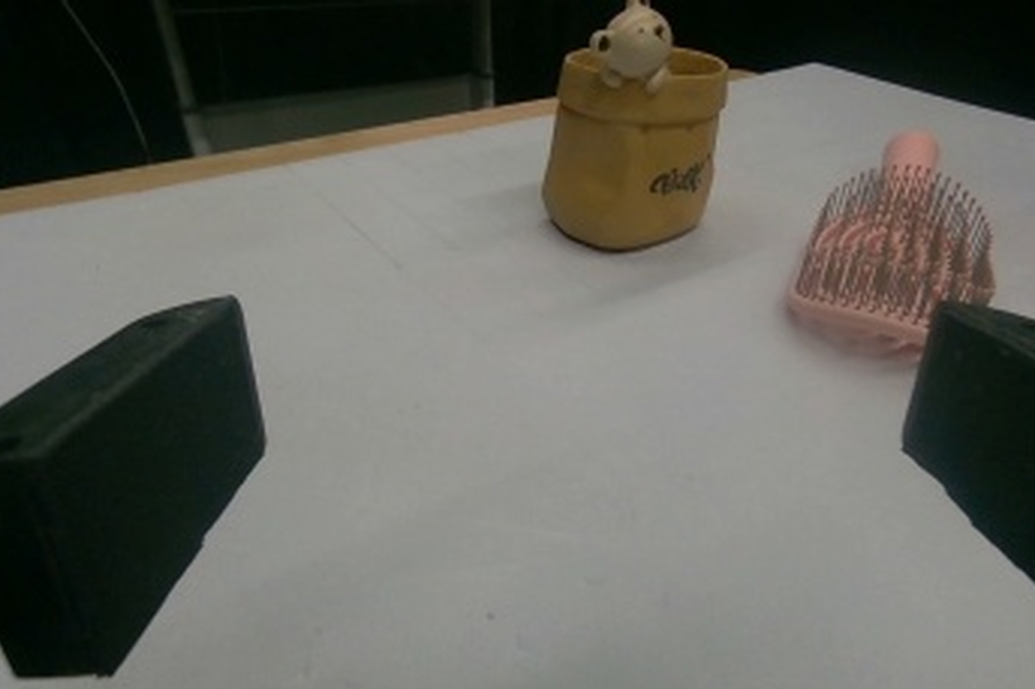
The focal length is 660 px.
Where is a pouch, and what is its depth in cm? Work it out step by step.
Position in the image: (630, 145)
Edge pixels: (559, 114), (713, 141)
Apparent span = √((713 - 559)² + (141 - 114)²) = 156 px
True span ≈ 7.2 cm
Depth = focal length · true span / apparent span = 660 · 7.2 / 156 = 30.5 cm
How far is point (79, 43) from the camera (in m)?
1.308
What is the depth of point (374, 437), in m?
0.205
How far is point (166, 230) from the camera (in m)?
0.316
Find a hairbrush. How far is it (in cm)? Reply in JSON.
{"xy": [895, 248], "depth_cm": 26.6}
